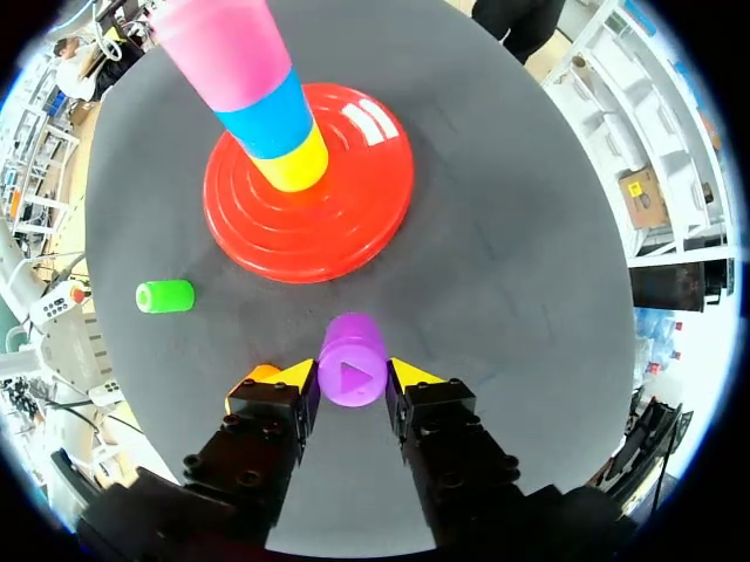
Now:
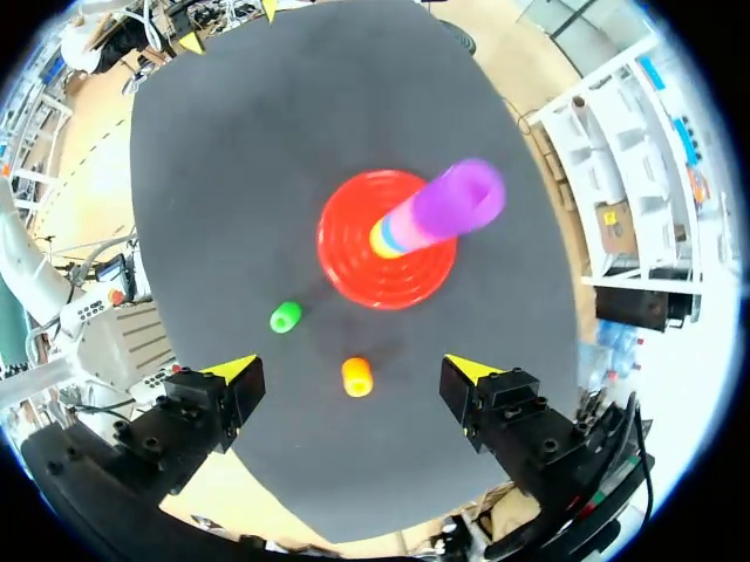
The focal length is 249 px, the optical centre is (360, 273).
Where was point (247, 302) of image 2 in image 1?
hidden
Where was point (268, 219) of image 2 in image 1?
[171, 185]
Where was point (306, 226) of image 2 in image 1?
[203, 182]
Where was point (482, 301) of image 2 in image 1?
[475, 260]
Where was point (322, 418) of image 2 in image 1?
hidden
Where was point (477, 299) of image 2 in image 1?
[466, 256]
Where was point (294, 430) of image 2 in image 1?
hidden
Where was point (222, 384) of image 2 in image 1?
on the gripper
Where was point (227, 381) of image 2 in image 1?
on the gripper
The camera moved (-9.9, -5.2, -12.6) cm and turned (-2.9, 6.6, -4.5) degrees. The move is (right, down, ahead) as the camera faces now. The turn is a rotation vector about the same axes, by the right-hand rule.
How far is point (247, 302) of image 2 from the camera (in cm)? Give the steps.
Match in image 1: hidden, so can't triangulate
Depth by eye ≈ 29.2 cm
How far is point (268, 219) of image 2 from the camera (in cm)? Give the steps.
Match in image 1: (171, 185)
Lens distortion: too large to triangulate
Depth by eye ≈ 29.2 cm
